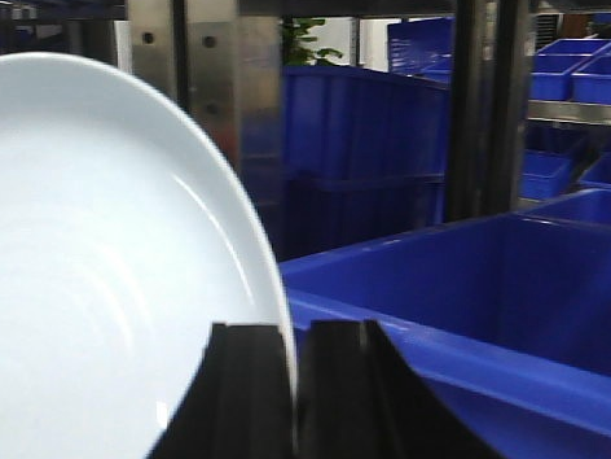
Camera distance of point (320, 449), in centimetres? Roughly 8.6 cm from the viewpoint.
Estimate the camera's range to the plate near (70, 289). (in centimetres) About 17.9 cm.
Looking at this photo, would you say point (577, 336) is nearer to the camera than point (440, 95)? Yes.
